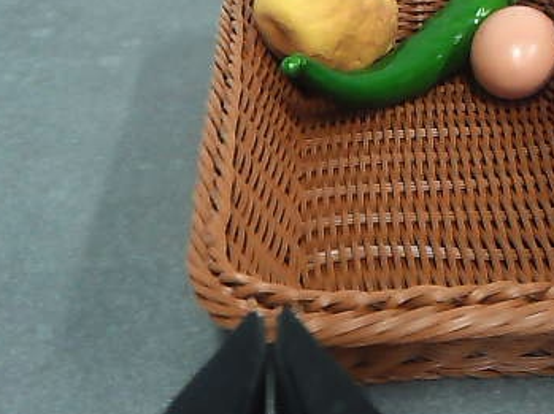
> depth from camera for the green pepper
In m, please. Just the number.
0.370
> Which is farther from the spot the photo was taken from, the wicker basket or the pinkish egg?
pinkish egg
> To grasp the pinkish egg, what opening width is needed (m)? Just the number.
0.043
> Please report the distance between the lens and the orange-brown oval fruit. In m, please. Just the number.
0.345
